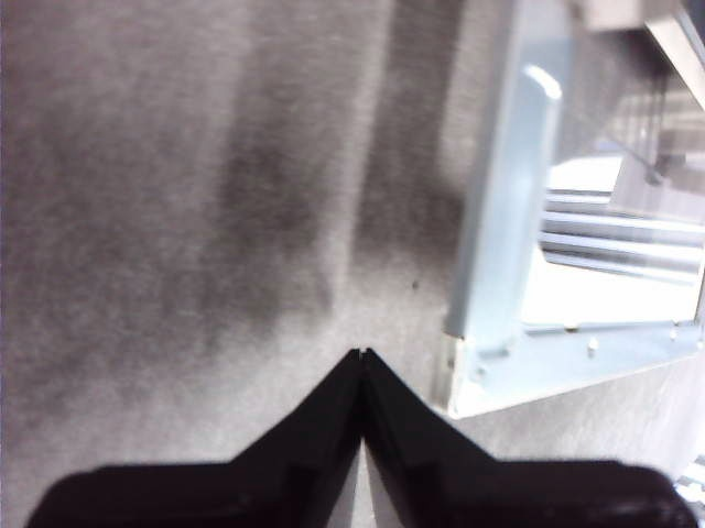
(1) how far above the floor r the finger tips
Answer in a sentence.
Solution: The drop is 2.8cm.
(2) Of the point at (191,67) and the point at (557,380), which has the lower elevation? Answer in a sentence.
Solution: It's the point at (191,67).
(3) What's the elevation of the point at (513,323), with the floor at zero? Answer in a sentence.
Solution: It's 4.7cm up.
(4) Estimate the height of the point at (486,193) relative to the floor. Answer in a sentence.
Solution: It's 4.4cm up.
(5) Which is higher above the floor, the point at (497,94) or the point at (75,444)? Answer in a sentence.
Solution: It's the point at (497,94).
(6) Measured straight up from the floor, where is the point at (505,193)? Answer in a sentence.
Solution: It's 4.6cm up.
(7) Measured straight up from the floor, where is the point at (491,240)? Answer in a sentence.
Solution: Its height is 4.6cm.
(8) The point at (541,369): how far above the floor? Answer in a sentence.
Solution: It's 4.7cm up.
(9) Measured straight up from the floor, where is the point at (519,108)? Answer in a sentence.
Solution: It's 4.5cm up.
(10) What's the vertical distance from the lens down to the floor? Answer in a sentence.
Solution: The camera is at 10.7cm.
